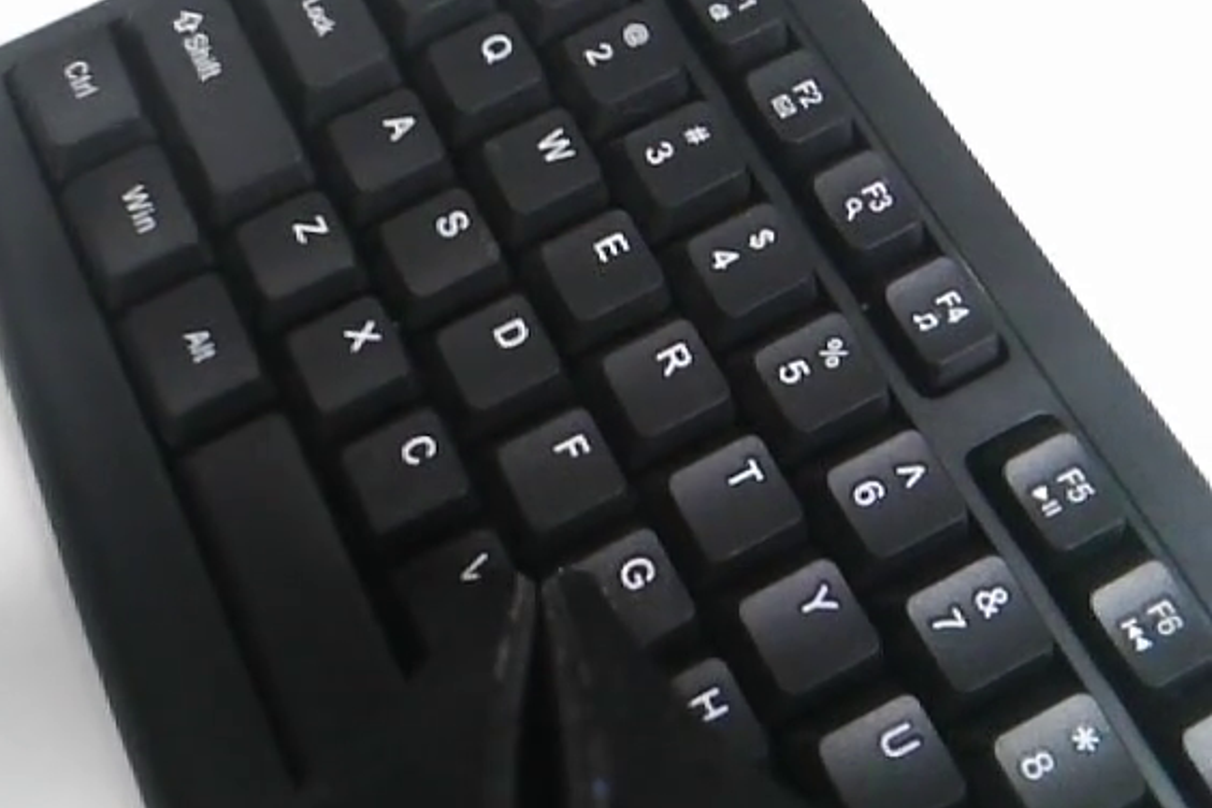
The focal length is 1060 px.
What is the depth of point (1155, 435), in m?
0.144
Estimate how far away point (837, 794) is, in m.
0.131
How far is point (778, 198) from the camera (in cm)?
15.5
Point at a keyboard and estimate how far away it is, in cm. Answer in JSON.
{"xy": [422, 267], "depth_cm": 15.3}
